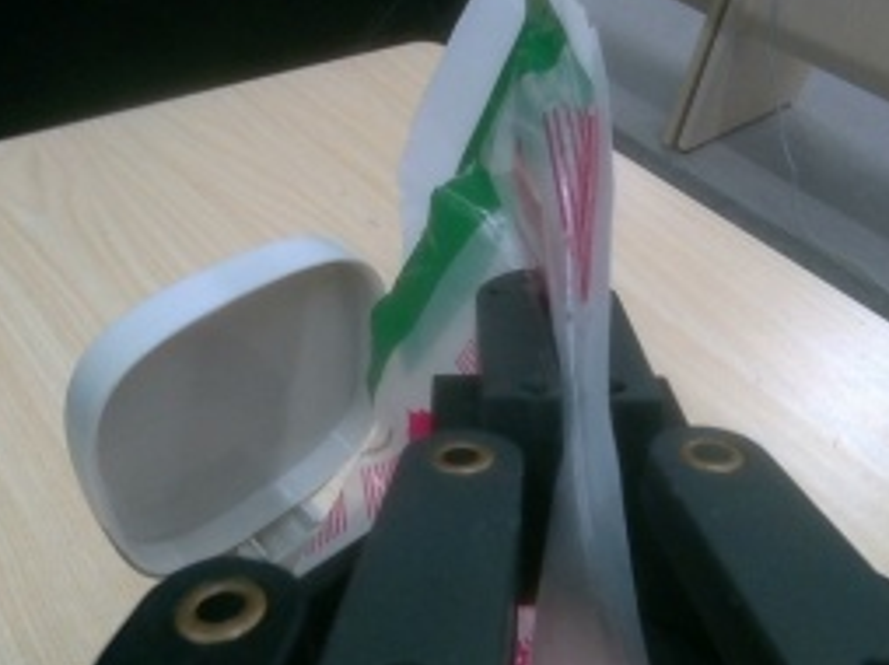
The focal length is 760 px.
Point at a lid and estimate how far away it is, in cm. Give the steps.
Pixel: (218, 407)
Endpoints: (88, 492), (376, 299)
Span in the image = sqrt((376 - 88)^2 + (492 - 299)^2) = 347 px
Actual span ≈ 7.2 cm
Depth = focal length * actual span / span in the image = 760 * 7.2 / 347 = 15.8 cm
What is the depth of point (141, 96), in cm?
60.6
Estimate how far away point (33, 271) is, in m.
0.389
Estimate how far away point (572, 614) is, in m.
0.077
